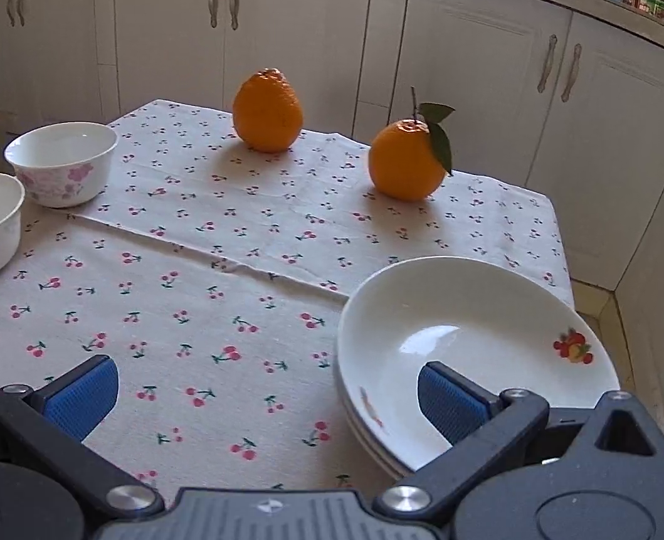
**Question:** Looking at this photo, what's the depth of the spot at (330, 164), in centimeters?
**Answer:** 51 cm

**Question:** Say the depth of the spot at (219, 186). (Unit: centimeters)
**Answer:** 45 cm

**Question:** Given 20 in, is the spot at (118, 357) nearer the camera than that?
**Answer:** yes

